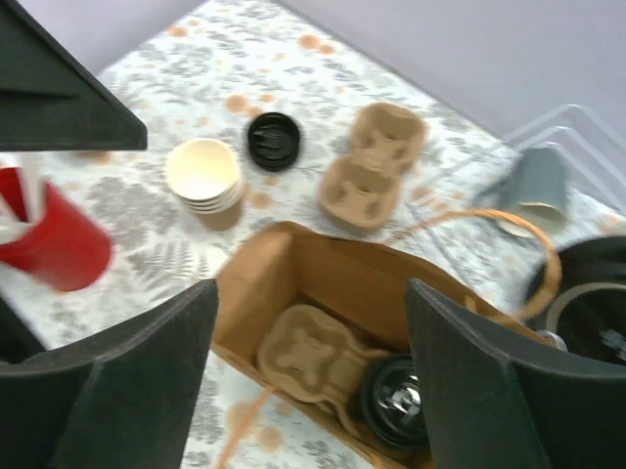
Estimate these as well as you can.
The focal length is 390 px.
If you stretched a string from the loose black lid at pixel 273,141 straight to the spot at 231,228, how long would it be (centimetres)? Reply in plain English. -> Measured in 3D, the distance from the loose black lid at pixel 273,141 to the spot at 231,228 is 15.5cm.
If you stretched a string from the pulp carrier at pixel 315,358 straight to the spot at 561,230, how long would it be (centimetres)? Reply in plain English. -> Measured in 3D, the distance from the pulp carrier at pixel 315,358 to the spot at 561,230 is 36.9cm.
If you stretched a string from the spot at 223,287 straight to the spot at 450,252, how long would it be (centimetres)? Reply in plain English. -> Measured in 3D, the distance from the spot at 223,287 to the spot at 450,252 is 39.3cm.
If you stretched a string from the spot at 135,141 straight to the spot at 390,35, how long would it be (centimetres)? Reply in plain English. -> Measured in 3D, the distance from the spot at 135,141 to the spot at 390,35 is 63.4cm.
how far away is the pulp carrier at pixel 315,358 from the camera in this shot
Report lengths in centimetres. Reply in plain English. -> The z-distance from the camera to the pulp carrier at pixel 315,358 is 49.3cm.
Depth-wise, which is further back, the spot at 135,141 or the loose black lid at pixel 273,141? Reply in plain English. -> Ranking the spot at 135,141 and the loose black lid at pixel 273,141 by depth, the farther comes out as the loose black lid at pixel 273,141.
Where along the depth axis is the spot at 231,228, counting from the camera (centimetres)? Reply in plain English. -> The depth of the spot at 231,228 is 57.4cm.
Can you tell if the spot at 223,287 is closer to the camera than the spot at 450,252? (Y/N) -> Y.
